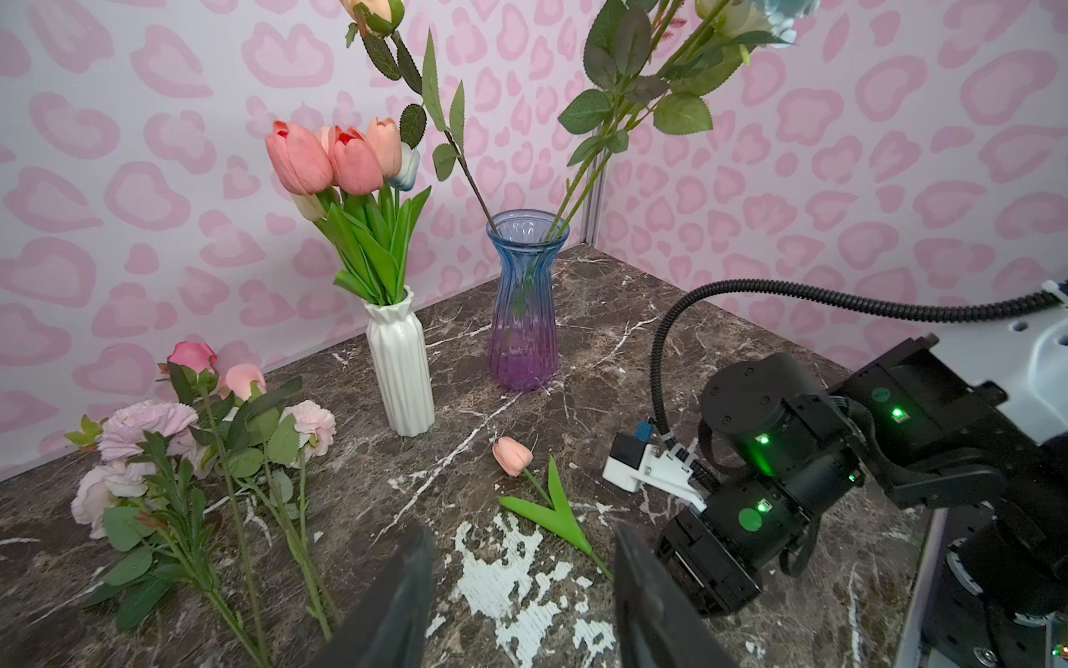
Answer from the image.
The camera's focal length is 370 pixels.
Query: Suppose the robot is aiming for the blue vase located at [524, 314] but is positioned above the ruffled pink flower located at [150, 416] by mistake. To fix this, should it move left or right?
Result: right
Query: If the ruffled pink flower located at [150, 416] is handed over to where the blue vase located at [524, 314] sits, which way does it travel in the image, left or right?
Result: right
